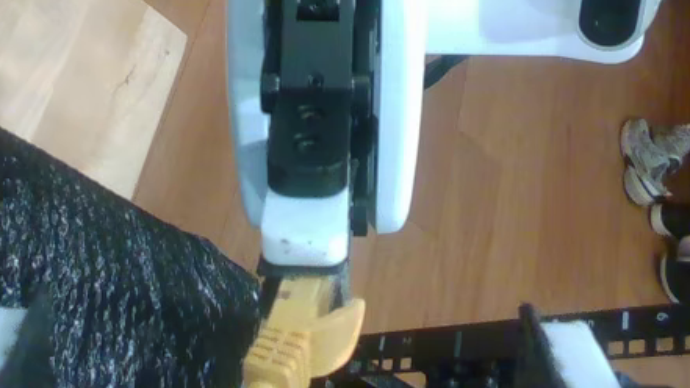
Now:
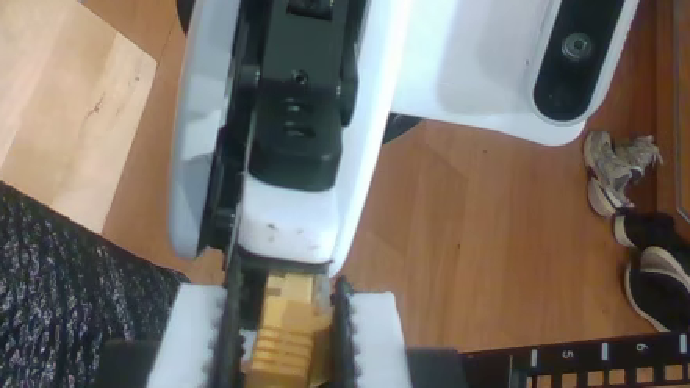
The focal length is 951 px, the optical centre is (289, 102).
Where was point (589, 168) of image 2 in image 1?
[625, 156]
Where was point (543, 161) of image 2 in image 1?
[579, 150]
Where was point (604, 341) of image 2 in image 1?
[624, 311]
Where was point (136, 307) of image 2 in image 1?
[163, 270]
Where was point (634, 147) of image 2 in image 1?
[672, 136]
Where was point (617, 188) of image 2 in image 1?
[654, 177]
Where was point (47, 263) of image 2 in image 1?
[76, 224]
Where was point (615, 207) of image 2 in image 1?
[652, 195]
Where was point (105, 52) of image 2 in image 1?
[136, 26]
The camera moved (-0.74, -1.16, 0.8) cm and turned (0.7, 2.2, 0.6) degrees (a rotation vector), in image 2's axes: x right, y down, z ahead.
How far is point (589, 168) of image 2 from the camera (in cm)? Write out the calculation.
Match in image 1: (625, 156)
Lens distortion: small
Corrected for the turn = (625, 156) rotated by (-0.7, -2.2, -0.6) degrees = (585, 164)
Disparity in x = 585 − 589 = -4 px, too small to triangulate
Depth ≈ 301.5 cm
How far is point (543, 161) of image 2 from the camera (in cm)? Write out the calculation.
Match in image 1: (579, 150)
Lens distortion: small
Corrected for the turn = (579, 150) rotated by (-0.7, -2.2, -0.6) degrees = (540, 158)
Disparity in x = 540 − 543 = -3 px, too small to triangulate
Depth ≈ 283.4 cm
